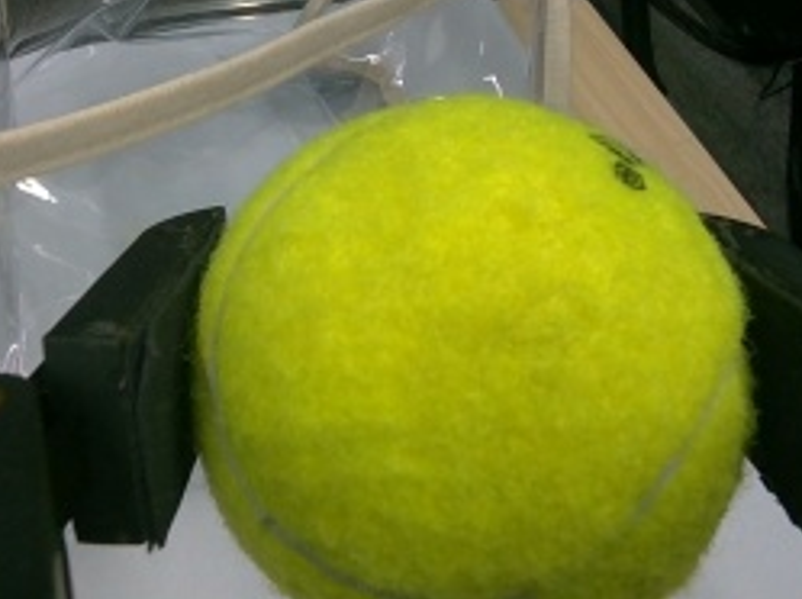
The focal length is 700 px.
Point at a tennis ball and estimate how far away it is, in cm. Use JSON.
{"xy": [475, 400], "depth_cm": 6.5}
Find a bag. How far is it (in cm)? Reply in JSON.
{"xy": [37, 49], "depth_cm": 39.2}
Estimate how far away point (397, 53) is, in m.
0.45
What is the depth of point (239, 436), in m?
0.07
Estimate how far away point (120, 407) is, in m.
0.07
